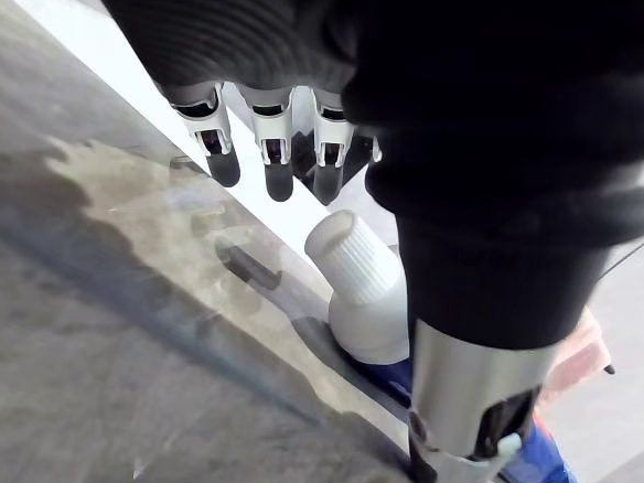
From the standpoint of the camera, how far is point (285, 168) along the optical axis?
162 millimetres

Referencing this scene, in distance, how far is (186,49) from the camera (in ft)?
0.231

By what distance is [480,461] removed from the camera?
0.073 meters

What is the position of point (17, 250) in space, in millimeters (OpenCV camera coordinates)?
(-57, 2, 65)

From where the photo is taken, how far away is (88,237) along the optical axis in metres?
0.066

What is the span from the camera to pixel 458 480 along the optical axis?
0.076 m

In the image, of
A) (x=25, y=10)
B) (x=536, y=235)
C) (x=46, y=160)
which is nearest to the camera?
(x=536, y=235)

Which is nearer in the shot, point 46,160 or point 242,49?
point 242,49

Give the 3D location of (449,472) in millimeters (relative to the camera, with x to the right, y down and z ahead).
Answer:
(30, 54, 76)

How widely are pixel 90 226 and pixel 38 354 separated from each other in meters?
0.027

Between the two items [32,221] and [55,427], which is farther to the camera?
[32,221]

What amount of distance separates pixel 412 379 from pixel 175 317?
0.054 metres

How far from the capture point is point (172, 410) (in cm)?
5.3

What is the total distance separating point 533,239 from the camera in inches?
1.67

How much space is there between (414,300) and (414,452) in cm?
4.4

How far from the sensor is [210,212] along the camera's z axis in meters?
0.150

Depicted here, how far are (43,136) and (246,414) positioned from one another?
0.103m

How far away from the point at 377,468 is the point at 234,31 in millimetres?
101

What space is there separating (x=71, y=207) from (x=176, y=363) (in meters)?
0.041

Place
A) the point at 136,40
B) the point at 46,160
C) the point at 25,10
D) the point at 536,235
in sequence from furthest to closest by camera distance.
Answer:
the point at 25,10 > the point at 46,160 > the point at 136,40 > the point at 536,235

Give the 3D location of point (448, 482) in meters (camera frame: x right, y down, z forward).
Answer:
(0.031, 0.058, 0.078)

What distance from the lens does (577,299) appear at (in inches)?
2.09
